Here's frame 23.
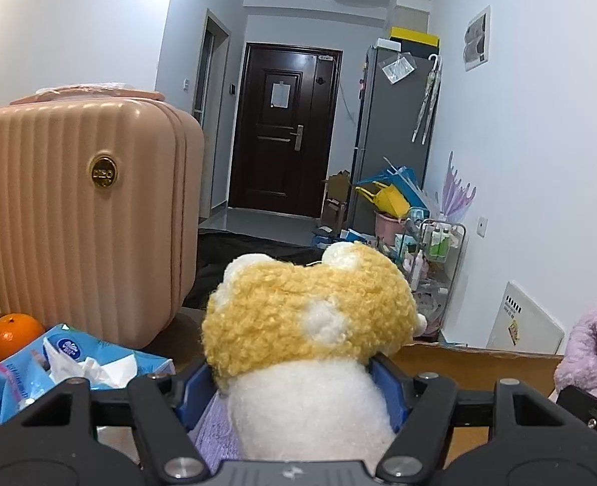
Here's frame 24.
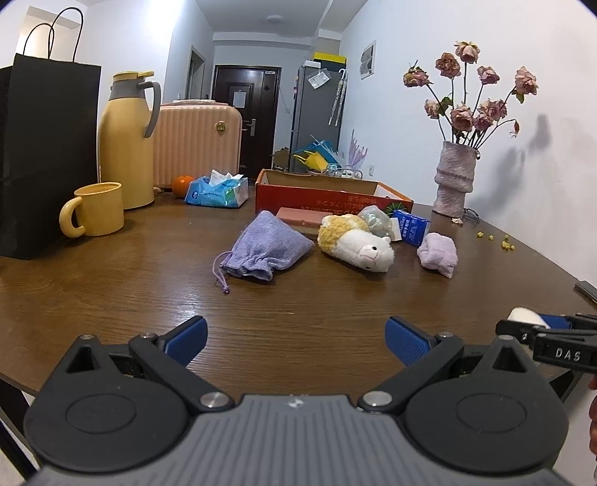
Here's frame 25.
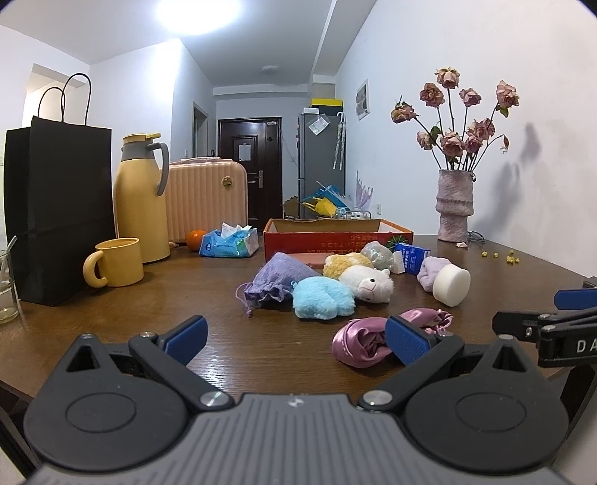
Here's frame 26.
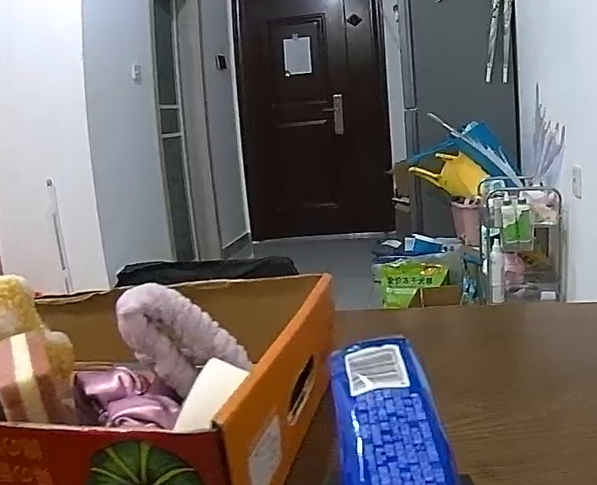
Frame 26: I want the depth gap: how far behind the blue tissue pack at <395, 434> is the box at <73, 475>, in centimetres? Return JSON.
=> {"estimate_cm": 11.6}
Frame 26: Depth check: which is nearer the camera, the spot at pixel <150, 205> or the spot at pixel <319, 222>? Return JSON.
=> {"estimate": "spot at pixel <150, 205>"}
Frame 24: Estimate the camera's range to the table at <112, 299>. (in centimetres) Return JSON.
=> {"estimate_cm": 25.3}
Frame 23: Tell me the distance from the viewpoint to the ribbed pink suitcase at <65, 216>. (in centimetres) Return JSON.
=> {"estimate_cm": 27.7}
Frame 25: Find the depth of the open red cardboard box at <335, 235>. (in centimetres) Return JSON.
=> {"estimate_cm": 57.6}
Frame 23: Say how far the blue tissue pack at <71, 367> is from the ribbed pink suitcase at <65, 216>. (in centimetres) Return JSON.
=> {"estimate_cm": 13.8}
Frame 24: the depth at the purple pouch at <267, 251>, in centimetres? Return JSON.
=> {"estimate_cm": 34.6}
